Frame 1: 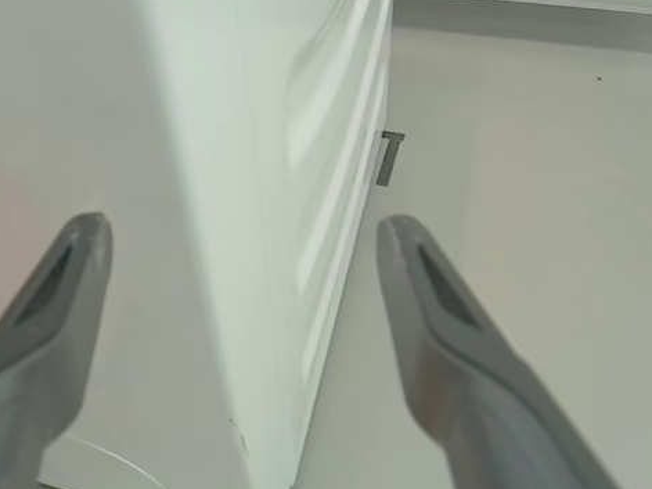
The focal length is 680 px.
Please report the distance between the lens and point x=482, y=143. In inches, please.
Around 29.1 in
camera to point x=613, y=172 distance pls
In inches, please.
Around 27.9 in
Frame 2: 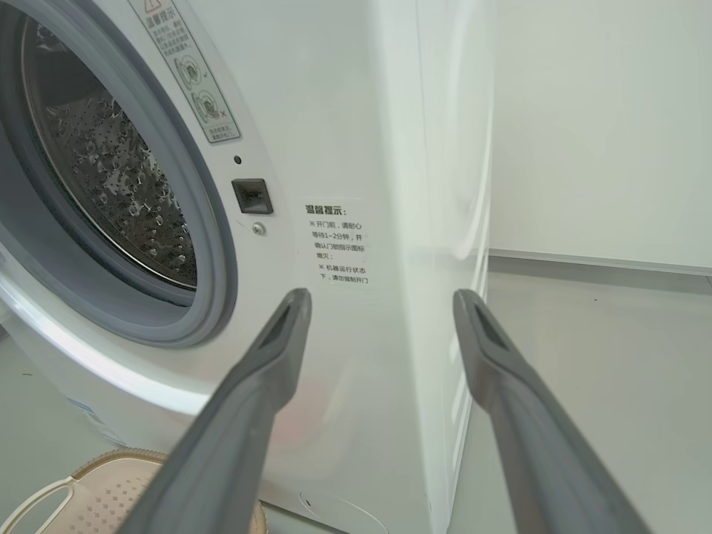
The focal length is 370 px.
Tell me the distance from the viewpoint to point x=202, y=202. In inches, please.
Around 9.1 in
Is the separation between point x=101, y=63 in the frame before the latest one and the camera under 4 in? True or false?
False
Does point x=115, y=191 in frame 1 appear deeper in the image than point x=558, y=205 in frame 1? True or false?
False
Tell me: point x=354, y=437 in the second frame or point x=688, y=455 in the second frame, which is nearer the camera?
Point x=354, y=437 in the second frame
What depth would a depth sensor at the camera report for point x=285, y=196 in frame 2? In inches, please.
Around 7.3 in
